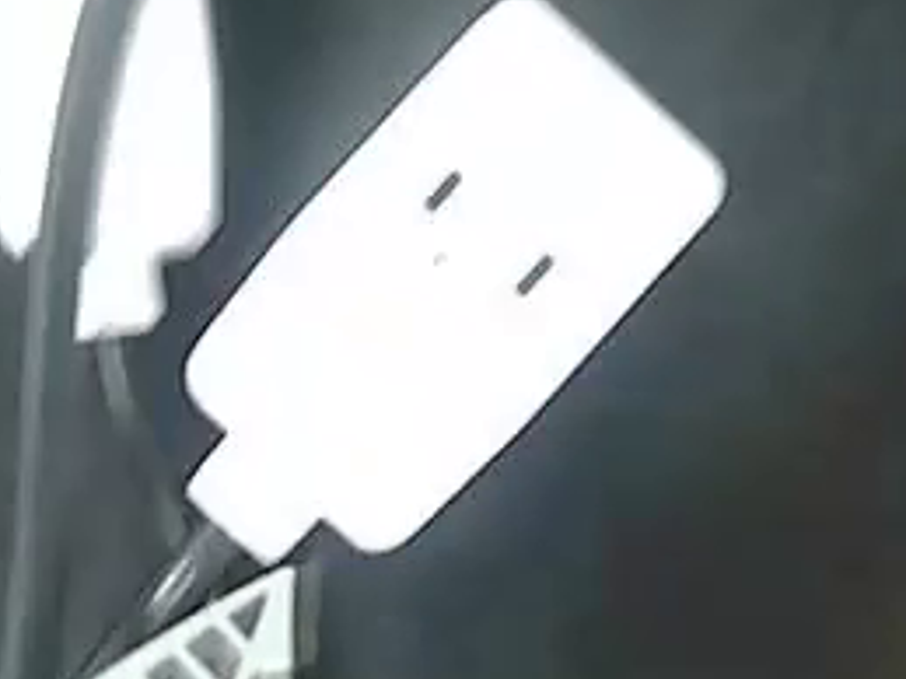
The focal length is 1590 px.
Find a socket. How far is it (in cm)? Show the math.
Position in the image: (453, 271)
Edge pixels: (220, 531), (632, 78)
Apparent size = sqrt((632 - 220)**2 + (531 - 78)**2) = 612 px
Real size ~ 5.9 cm
Distance from the camera = focal length * real size / apparent size = 1590 * 5.9 / 612 = 15.3 cm
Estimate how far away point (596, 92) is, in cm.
15.1
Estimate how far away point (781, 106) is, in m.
0.171
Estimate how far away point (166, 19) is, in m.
0.151
